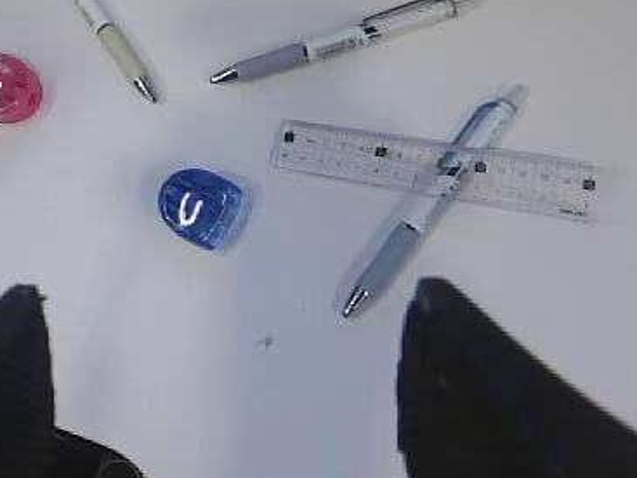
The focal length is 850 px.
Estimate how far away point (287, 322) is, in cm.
42.8
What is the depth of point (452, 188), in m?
0.43
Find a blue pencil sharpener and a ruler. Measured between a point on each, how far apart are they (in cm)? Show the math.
Blue pencil sharpener: pixel (198, 202), depth ≈ 43.4 cm
Ruler: pixel (542, 185), depth ≈ 42.3 cm
Difference in the image plane ≈ 17.1 cm
Depth difference = 43.4 − 42.3 = 1.1 cm
Total distance = √(difference in the image plane² + depth difference²) = √(17.1² + 1.1²) = 17.1 cm
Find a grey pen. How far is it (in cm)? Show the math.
Location: (492, 117)
Opposite edges: (342, 315), (514, 86)
Size in pixels = √((514 − 342)² + (315 − 86)²) = 286 px
Physical size ≈ 14.9 cm
Depth = focal length × physical size / size in pixels = 850 × 14.9 / 286 = 44.3 cm
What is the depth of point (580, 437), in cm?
7.9
